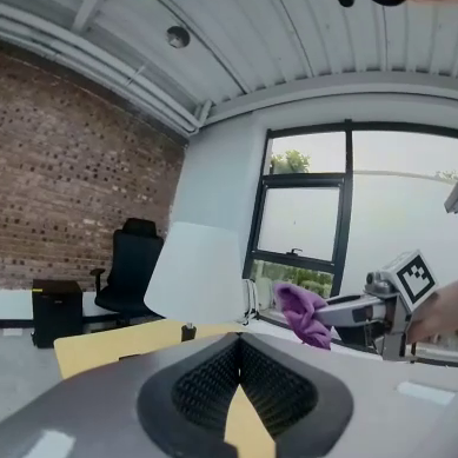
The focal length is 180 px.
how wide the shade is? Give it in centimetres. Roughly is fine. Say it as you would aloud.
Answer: seventeen centimetres
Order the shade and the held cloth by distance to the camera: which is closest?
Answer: the held cloth
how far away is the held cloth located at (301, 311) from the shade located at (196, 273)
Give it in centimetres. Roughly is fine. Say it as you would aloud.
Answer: eighteen centimetres
